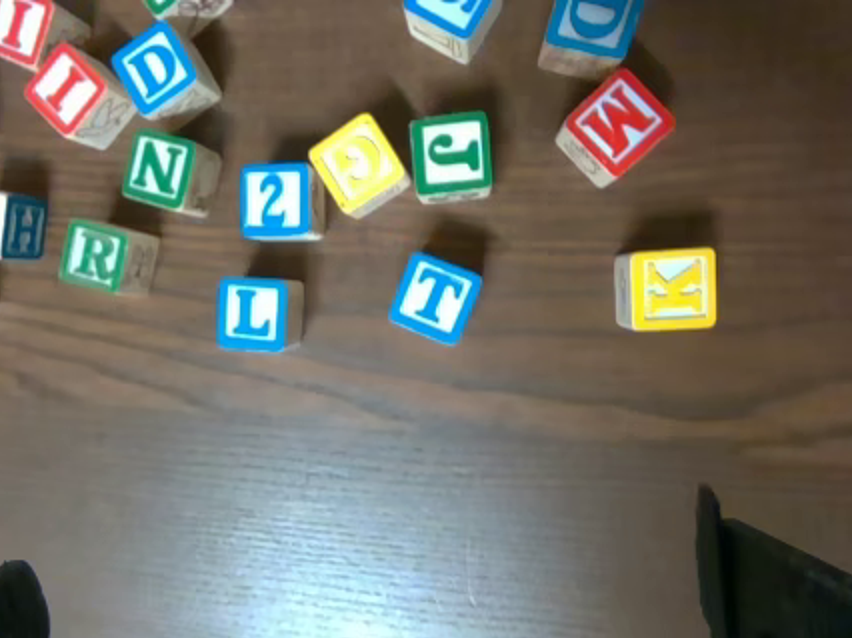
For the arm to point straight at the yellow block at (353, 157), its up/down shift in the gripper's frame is 0.036 m up.
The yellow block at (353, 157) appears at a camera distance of 0.264 m.
